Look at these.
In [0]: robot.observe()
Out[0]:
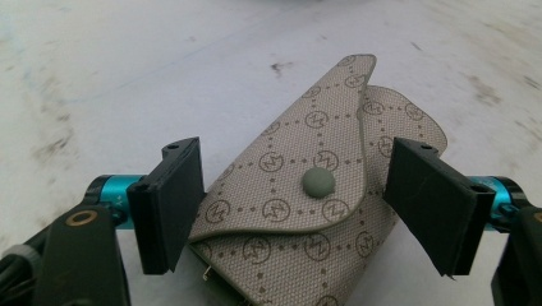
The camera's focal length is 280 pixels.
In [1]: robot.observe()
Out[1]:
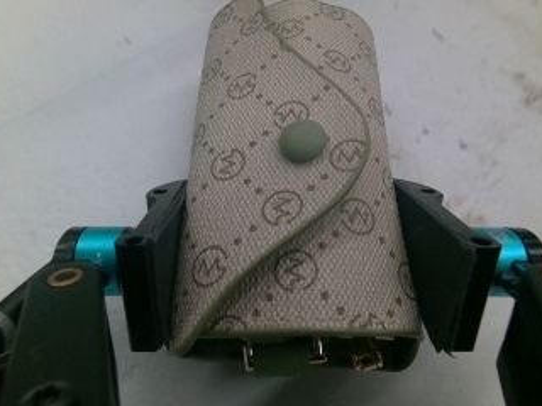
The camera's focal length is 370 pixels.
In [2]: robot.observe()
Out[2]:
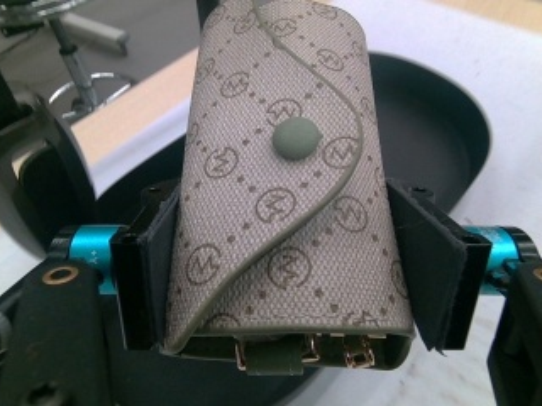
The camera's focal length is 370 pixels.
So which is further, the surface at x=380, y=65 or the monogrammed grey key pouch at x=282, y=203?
The surface at x=380, y=65, I'd say.
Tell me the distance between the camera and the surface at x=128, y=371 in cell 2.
Around 18.0 centimetres.
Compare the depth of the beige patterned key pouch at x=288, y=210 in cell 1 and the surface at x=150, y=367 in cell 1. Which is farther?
the surface at x=150, y=367 in cell 1
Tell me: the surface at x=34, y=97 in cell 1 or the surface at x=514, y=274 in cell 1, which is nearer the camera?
The closer one is the surface at x=514, y=274 in cell 1.
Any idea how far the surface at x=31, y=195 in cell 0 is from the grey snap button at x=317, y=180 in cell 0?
Straight line: 12.5 centimetres.
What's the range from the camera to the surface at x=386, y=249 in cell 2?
Roughly 8.4 centimetres from the viewpoint.
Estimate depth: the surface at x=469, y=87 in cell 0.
Roughly 15.7 centimetres.
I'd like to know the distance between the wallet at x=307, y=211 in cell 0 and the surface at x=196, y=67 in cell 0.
About 11.5 centimetres, straight-line.
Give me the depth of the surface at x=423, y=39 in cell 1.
It's 16.8 centimetres away.
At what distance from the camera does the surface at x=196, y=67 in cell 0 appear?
Approximately 16.2 centimetres.
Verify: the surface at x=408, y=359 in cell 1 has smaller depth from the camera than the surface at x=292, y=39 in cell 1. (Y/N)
Y
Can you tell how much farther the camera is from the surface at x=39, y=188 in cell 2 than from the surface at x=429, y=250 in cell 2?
I'd say 6.3 centimetres.
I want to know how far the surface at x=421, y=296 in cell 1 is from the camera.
It's 8.3 centimetres away.
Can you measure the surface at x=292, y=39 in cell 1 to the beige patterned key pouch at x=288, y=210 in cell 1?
Close to 5.4 centimetres.
